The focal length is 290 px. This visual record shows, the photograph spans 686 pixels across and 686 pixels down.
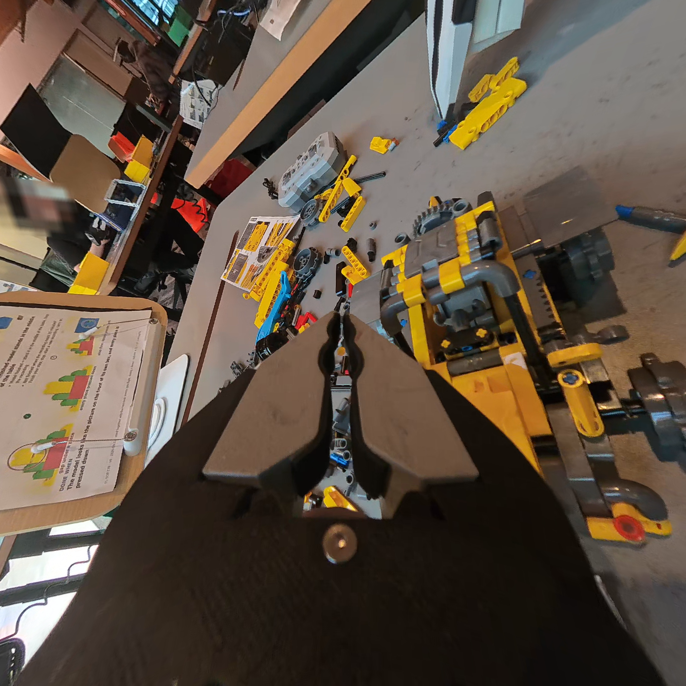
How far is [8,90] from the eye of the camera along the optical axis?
14.532 feet

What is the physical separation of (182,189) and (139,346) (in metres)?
3.024

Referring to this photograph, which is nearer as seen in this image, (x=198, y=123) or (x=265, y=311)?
(x=265, y=311)

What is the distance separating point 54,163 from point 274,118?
5.044 feet

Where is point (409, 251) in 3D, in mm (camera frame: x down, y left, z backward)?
(-44, -32, -138)

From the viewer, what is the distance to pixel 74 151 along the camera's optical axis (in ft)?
4.672

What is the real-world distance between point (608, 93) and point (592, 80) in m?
0.020

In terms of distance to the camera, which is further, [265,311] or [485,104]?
[265,311]

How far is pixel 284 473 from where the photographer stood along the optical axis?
0.066m

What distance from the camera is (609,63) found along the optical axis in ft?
0.626

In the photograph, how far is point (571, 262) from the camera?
0.142 metres

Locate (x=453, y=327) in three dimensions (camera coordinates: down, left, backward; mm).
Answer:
(-7, -53, -137)

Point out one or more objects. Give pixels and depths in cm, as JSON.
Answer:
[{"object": "instruction booklet", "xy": [259, 248], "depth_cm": 45.7}, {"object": "yellow beam", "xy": [490, 107], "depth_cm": 23.5}, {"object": "printed sheet", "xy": [66, 401], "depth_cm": 36.0}]

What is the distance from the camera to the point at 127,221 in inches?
65.86

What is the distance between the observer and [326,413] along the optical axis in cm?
8.0

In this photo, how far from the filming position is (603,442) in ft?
0.352

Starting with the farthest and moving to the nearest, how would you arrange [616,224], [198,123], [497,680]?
1. [198,123]
2. [616,224]
3. [497,680]

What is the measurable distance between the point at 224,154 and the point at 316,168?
14.01 inches
